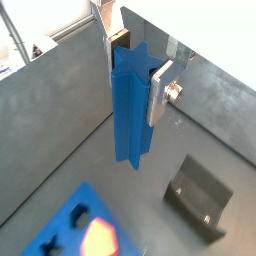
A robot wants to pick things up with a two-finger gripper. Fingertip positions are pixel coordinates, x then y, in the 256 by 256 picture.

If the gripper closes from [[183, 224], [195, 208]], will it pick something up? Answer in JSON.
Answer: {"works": true}

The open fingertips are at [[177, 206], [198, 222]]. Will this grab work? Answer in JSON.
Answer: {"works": false, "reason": "too_narrow"}

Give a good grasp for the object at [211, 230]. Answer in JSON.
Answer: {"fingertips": [[183, 227], [191, 202]]}

